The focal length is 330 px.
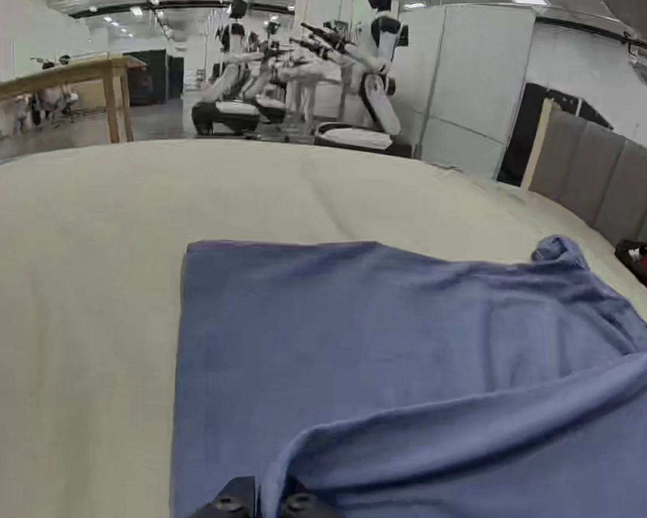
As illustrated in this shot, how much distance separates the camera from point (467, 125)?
9.073 feet

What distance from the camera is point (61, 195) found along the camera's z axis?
14.48 inches

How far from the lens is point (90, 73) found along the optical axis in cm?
111.8

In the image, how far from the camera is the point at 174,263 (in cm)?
24.6

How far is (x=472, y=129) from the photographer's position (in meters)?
2.73

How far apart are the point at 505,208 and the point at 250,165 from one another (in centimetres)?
55.6

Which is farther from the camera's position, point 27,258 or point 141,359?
point 27,258

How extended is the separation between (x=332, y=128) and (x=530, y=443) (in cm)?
248.8

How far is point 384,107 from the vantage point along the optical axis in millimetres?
2385

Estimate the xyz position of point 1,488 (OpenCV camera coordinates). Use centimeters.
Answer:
(-13.5, 9.0, 6.9)

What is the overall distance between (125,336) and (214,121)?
350.7 centimetres

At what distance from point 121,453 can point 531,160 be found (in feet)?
4.80

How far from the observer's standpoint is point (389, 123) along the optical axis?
2.44 meters

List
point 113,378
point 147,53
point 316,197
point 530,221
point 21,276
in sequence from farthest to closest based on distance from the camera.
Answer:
1. point 147,53
2. point 530,221
3. point 316,197
4. point 21,276
5. point 113,378

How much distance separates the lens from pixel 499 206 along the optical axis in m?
0.71

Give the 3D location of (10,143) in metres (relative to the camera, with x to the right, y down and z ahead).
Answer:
(-4.794, -2.274, 3.627)

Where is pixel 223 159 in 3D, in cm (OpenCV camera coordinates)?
(-17.4, -18.9, 58.7)

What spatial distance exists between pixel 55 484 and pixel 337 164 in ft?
2.21

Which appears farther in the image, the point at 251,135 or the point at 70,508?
the point at 251,135

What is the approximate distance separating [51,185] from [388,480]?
57.9 cm

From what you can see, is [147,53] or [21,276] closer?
[21,276]

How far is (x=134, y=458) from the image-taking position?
10.6cm

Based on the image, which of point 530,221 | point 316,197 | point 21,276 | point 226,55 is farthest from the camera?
point 226,55
